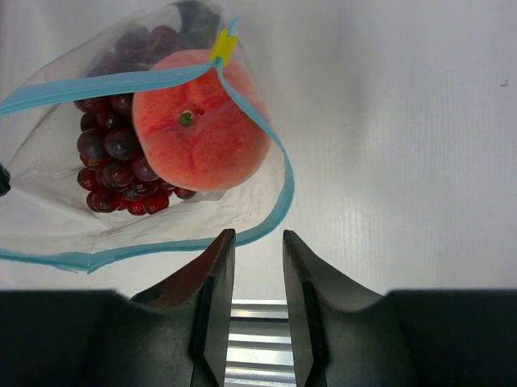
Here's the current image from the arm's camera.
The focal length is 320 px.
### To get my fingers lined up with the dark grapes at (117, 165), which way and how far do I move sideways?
left 9 cm

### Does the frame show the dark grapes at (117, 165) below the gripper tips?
no

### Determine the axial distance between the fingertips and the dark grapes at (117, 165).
7 cm

